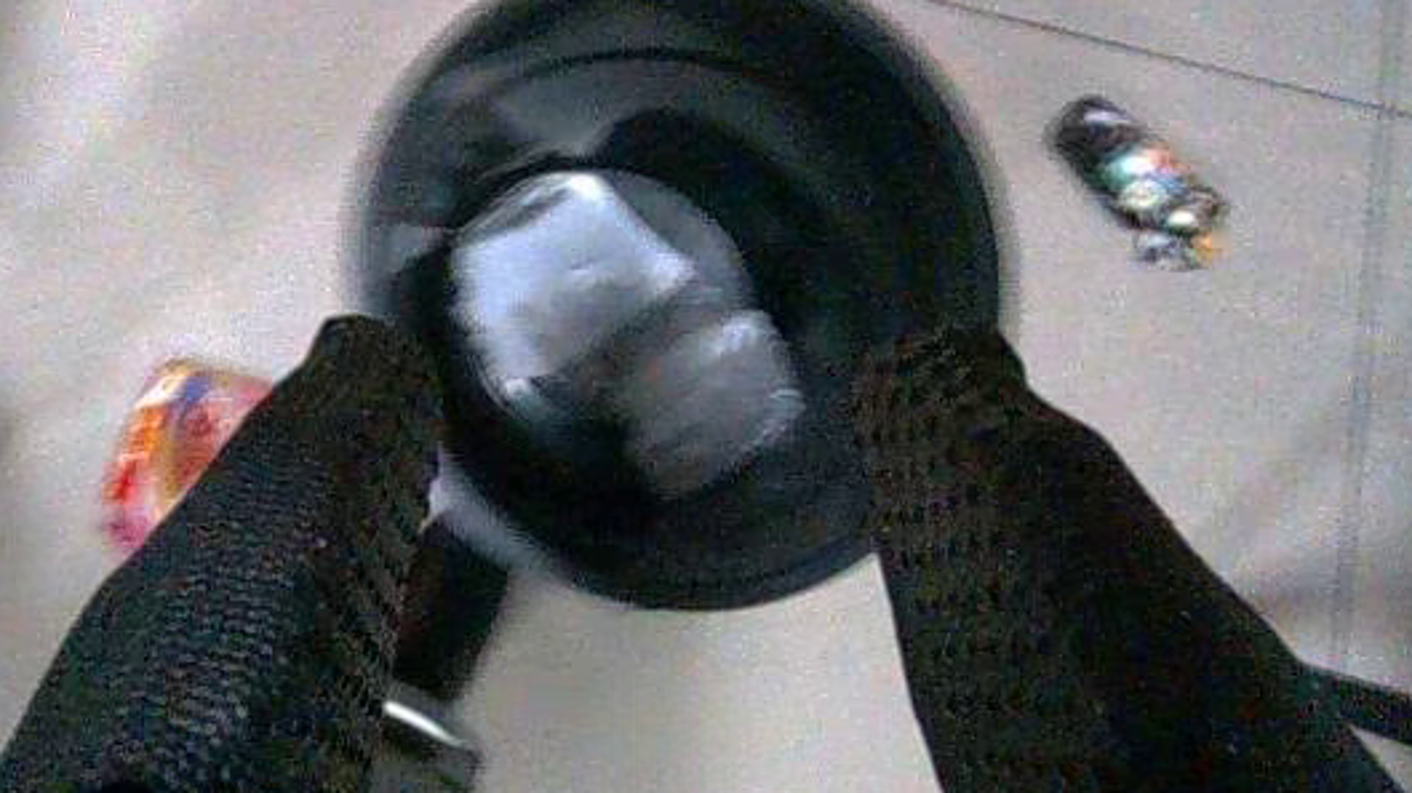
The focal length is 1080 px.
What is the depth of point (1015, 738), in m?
0.068
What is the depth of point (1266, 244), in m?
0.680
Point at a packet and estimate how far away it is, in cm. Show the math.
Location: (169, 441)
Endpoints: (102, 514), (222, 367)
Apparent span = √((222 − 102)² + (514 − 367)²) = 190 px
Physical span ≈ 10.1 cm
Depth = focal length × physical span ÷ apparent span = 1080 × 10.1 ÷ 190 = 57.4 cm
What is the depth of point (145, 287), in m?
0.605
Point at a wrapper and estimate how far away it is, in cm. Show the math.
Location: (1141, 180)
Endpoints: (1059, 112), (1211, 255)
Apparent span = √((1211 − 1059)² + (255 − 112)²) = 209 px
Physical span ≈ 13.0 cm
Depth = focal length × physical span ÷ apparent span = 1080 × 13.0 ÷ 209 = 67.2 cm
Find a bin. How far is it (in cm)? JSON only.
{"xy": [935, 225], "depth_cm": 43.1}
